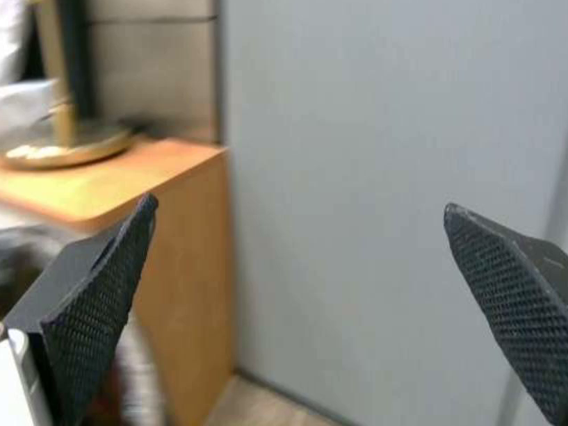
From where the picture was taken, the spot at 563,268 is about eighty-six millimetres away.
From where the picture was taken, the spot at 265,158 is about six hundred nineteen millimetres away.
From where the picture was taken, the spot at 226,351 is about seven hundred sixty-three millimetres away.
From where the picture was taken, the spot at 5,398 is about fifty-nine millimetres away.
